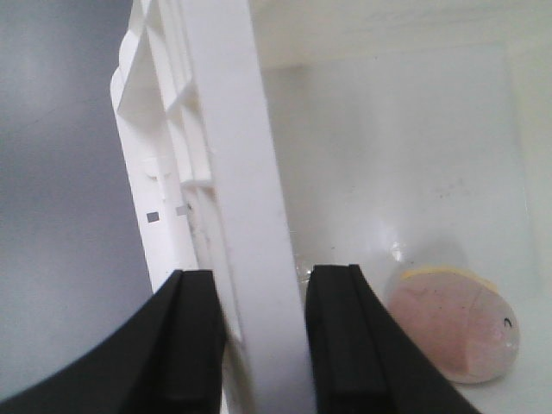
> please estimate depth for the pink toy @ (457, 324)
27.8 cm
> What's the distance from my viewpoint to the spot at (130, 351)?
7.3 cm
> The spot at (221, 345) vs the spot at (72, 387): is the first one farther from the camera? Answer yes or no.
Yes
